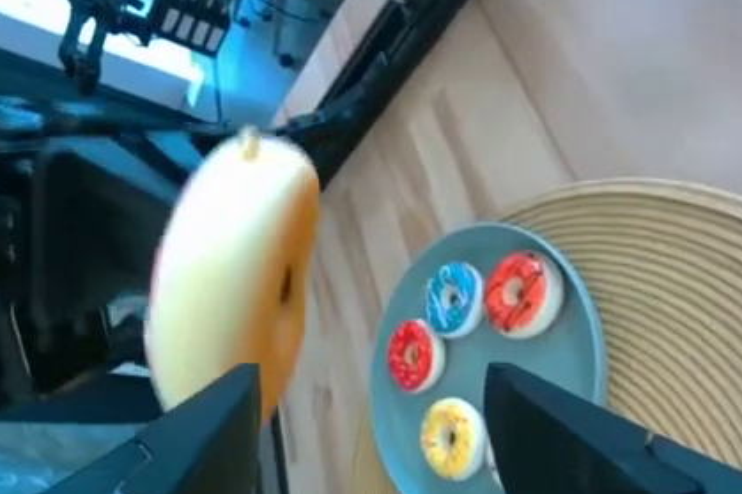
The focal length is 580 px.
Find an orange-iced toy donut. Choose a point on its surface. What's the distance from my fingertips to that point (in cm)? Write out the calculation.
Where the fingertips would meet: pixel (386, 395), depth ≈ 10.9 cm
Orange-iced toy donut: pixel (523, 284), depth ≈ 32.1 cm
Ahead = object depth − fingertip depth = 32.1 − 10.9 = 21.2 cm
Right of the fingertips ≈ 9.7 cm
Down from the fingertips ≈ -2.6 cm
Total distance = √(ahead² + right² + down²) = √(21.2² + 9.7² + (-2.6)²) = 23.5 cm
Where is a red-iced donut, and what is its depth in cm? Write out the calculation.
Position in the image: (417, 360)
Opposite edges: (416, 321), (416, 392)
Apparent size = 392 − 321 = 71 px
True size ≈ 4.8 cm
Distance = focal length × true size ÷ apparent size = 580 × 4.8 ÷ 71 = 39.2 cm
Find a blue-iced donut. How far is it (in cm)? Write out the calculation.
Position in the image: (457, 280)
Opposite edges: (454, 262), (454, 337)
Apparent size = 337 − 262 = 75 px
True size ≈ 4.8 cm
Distance = focal length × true size ÷ apparent size = 580 × 4.8 ÷ 75 = 37.1 cm
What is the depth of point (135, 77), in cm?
357.6
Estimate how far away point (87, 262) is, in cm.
18.3
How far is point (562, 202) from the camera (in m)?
0.332
